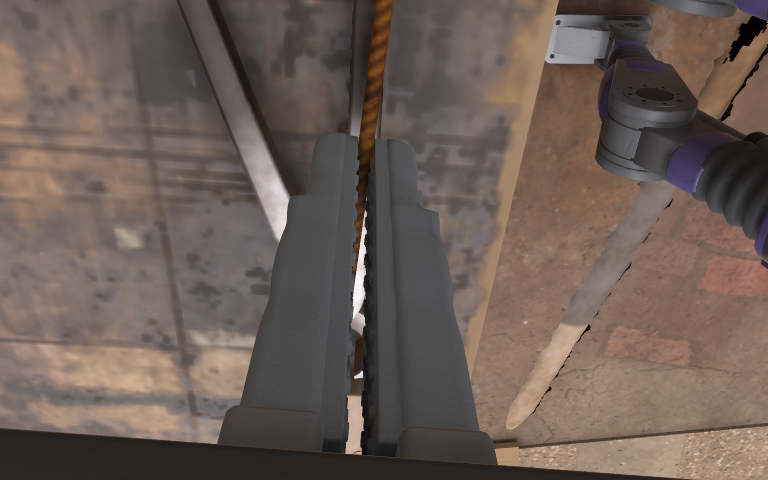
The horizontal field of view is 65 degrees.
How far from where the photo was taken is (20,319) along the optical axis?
0.254 meters

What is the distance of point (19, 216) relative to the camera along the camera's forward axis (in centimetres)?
22.4

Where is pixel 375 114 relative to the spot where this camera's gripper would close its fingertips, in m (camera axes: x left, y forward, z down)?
(-0.004, -0.015, -0.011)

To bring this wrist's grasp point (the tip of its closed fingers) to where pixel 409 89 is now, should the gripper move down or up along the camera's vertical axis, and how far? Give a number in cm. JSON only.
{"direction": "up", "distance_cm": 2.8}

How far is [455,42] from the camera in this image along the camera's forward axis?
0.616 feet

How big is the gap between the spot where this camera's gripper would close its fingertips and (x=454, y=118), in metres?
0.051

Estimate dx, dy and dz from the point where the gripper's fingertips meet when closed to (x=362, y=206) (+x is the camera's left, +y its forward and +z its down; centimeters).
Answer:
(0.0, 0.0, 1.2)

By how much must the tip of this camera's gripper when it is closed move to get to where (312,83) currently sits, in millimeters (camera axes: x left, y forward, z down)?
(17, 28, -30)

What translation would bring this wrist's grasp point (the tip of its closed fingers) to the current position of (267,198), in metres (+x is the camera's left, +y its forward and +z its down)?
(0.034, 0.038, 0.007)

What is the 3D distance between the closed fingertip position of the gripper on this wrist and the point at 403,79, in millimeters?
43

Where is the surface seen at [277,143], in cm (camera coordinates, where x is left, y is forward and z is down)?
(3.7, 20.8, -3.3)

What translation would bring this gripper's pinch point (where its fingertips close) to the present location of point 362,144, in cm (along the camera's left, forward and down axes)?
(0.0, -1.0, -0.4)

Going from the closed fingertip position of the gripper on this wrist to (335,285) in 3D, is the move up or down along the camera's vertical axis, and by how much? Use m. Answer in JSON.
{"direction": "down", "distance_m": 0.029}

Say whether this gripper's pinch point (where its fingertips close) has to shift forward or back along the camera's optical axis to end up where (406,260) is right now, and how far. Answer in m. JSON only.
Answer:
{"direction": "back", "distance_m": 0.054}

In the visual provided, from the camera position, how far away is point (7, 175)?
214mm

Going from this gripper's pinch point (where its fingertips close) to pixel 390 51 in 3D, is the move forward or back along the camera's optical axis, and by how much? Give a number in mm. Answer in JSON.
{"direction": "forward", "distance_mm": 22}

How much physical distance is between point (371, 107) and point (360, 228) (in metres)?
0.036

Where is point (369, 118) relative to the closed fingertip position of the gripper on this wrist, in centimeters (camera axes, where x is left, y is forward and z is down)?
(-0.2, -1.5, -1.0)
